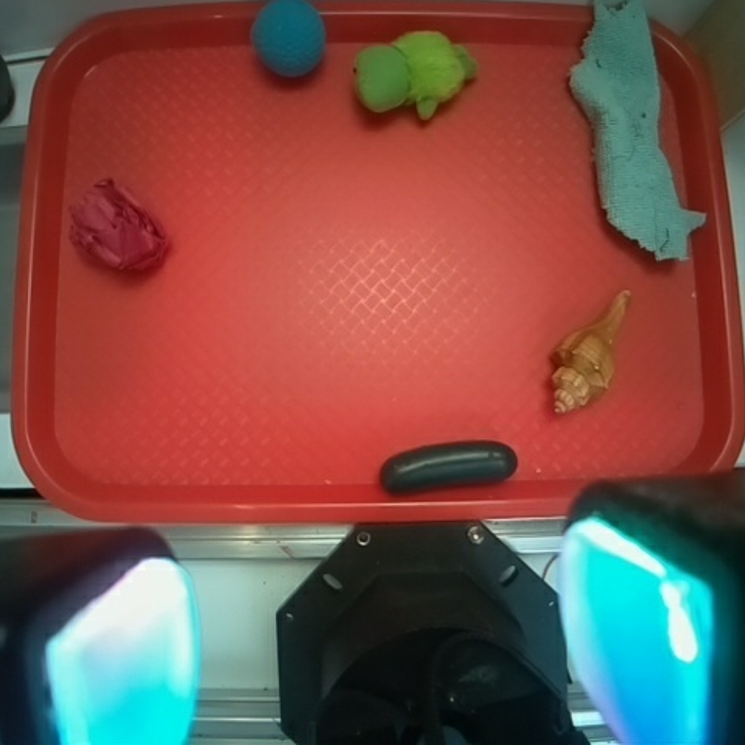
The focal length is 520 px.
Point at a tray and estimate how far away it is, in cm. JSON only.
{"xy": [454, 340], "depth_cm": 28.8}
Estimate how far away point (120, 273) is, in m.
0.289
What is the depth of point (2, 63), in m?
0.286
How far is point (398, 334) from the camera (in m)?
0.287
